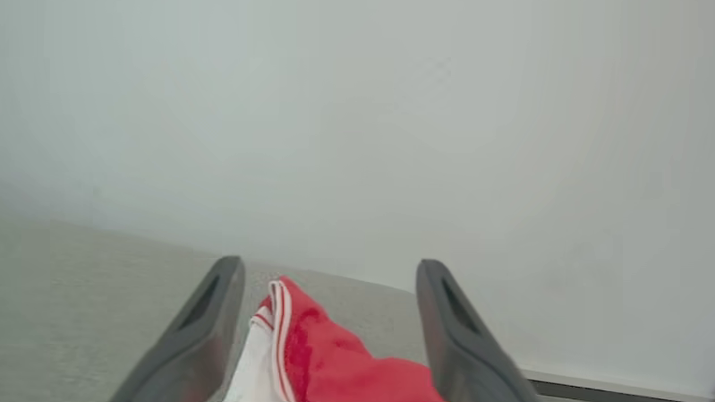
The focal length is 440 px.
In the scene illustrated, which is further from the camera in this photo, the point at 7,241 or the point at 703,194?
the point at 703,194

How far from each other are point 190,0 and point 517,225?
1.826 ft

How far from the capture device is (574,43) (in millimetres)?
584

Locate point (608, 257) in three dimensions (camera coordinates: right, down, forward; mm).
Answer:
(423, 96, 767)

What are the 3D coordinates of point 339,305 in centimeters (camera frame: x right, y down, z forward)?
(-1.7, 9.6, 40.3)

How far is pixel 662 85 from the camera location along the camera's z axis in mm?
631

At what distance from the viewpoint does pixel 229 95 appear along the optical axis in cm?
54.8

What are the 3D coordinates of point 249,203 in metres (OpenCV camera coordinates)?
(-0.154, 0.005, 0.622)

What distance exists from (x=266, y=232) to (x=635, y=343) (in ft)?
2.484

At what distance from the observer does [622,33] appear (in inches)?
23.12

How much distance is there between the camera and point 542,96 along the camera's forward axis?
0.613 m

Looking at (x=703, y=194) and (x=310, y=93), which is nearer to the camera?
(x=310, y=93)

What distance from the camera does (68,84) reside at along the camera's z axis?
51.5cm

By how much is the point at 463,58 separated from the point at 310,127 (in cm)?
21.2

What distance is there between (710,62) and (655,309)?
17.99 inches

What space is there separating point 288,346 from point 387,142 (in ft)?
1.253

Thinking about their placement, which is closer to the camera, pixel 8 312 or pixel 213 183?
pixel 8 312

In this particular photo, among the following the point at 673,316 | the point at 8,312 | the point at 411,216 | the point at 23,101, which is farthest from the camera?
the point at 673,316

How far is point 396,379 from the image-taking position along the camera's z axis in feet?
0.932

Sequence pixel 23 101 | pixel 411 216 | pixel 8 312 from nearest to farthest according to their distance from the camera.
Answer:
pixel 8 312, pixel 23 101, pixel 411 216

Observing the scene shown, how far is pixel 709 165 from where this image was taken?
2.312 feet

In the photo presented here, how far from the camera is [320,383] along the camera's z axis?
0.256m
